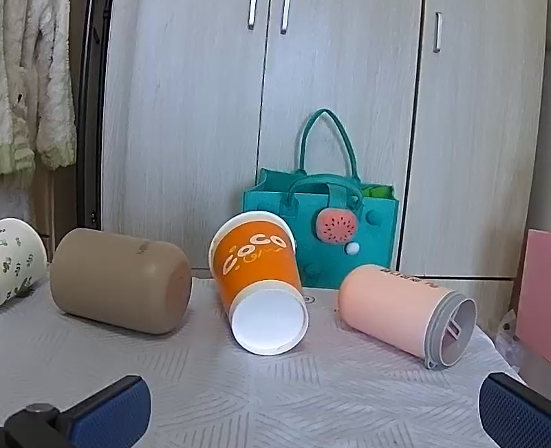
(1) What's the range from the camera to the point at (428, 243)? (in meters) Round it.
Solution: 1.22
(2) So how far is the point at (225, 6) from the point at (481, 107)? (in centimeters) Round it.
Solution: 65
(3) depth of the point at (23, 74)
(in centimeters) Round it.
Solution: 90
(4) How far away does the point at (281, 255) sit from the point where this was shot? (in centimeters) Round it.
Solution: 43
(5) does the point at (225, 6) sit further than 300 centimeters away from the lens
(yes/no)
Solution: no
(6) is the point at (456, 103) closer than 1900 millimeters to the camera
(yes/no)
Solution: yes
